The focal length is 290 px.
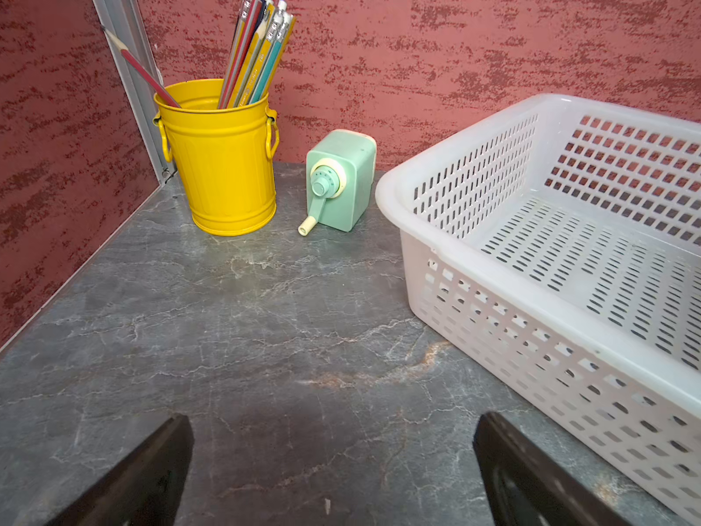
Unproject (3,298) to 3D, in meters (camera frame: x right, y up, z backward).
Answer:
(-0.309, -0.029, -0.244)

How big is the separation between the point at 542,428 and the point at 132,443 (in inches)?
9.89

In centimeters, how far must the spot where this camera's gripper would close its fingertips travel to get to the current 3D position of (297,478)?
9.6

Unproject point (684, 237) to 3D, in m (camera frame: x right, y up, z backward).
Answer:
(0.344, 0.025, -0.325)

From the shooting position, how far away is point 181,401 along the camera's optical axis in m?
0.185

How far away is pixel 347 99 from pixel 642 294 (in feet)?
1.210

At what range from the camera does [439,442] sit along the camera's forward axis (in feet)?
0.605

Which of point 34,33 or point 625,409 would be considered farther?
point 34,33

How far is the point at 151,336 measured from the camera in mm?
215

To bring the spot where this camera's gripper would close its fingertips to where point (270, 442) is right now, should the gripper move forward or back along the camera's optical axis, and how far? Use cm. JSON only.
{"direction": "forward", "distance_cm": 7.9}

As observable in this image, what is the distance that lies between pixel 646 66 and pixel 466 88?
196 millimetres

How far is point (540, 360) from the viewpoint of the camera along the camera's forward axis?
169mm

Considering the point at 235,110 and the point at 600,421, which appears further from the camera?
the point at 235,110

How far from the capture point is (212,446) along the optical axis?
0.557ft

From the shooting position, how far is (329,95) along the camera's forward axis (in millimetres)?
388

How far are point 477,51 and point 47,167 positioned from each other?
47.6cm

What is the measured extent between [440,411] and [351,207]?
18.4cm

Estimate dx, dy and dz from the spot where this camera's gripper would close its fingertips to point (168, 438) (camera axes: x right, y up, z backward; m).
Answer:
(-0.046, 0.004, 0.015)

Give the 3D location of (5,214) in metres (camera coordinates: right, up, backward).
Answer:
(-0.302, 0.040, -0.240)

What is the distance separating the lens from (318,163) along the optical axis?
0.900 ft

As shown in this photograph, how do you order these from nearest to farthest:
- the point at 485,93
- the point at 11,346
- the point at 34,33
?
the point at 11,346
the point at 34,33
the point at 485,93

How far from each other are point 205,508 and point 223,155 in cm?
23.3

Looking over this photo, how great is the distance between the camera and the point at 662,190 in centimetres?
33.1

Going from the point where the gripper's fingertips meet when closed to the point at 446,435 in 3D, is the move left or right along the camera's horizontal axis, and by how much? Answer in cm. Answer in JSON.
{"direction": "right", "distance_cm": 6.4}

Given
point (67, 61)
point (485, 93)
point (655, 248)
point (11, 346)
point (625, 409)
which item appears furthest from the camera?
point (485, 93)

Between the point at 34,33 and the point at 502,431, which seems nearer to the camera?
the point at 502,431

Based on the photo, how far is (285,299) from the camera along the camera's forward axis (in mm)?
251
